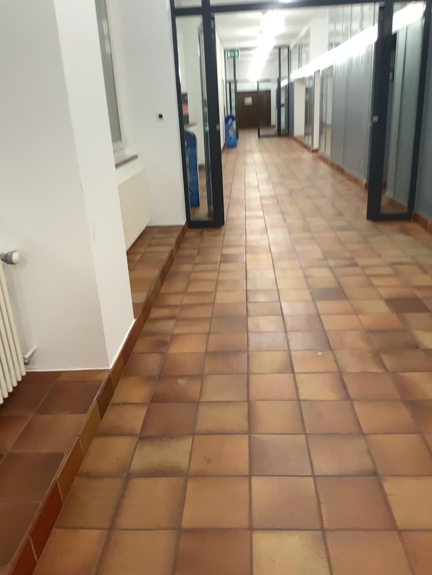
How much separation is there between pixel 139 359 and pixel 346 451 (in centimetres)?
130

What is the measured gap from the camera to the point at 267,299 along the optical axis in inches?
137

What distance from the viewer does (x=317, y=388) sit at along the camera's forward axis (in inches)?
93.5

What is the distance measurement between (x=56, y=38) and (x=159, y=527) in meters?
1.95

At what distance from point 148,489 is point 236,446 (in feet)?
1.33

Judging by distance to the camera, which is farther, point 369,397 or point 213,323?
point 213,323

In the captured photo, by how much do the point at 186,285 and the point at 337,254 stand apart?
147cm

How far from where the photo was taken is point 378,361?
2.57m

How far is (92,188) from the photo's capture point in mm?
2264

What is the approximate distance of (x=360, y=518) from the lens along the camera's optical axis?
164 centimetres

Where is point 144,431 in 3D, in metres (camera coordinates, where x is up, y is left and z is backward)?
(-0.68, 0.32, -2.15)

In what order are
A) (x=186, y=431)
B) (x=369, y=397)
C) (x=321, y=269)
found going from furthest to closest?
(x=321, y=269) > (x=369, y=397) > (x=186, y=431)

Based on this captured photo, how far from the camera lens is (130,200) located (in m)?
4.45

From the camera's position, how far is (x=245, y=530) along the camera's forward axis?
1625 millimetres

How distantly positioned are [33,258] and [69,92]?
2.58ft

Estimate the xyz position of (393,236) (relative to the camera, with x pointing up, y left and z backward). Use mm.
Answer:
(459, -1804, -4805)

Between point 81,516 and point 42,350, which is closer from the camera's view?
point 81,516

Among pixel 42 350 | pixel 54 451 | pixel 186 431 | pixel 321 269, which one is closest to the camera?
pixel 54 451

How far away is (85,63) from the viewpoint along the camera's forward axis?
2.20 m

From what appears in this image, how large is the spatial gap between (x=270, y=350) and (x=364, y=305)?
0.89 metres

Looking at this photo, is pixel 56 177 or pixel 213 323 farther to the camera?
pixel 213 323

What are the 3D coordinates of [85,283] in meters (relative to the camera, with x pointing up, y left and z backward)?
(-0.01, 0.63, -2.33)

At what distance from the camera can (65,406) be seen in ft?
7.05
